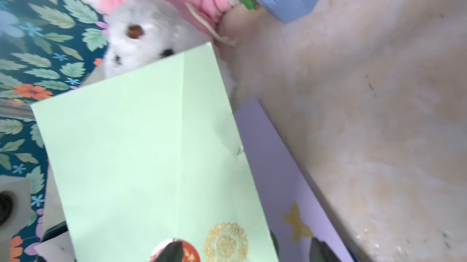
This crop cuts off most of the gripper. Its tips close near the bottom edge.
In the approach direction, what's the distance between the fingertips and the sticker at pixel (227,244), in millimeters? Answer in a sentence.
Measured along the approach axis, the fingertips are short of the sticker at pixel (227,244) by 23 millimetres.
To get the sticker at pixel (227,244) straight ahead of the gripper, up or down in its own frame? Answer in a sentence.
In the end effector's frame, pointing straight at the sticker at pixel (227,244) requires the gripper to move down.
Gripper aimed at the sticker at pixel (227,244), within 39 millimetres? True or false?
true
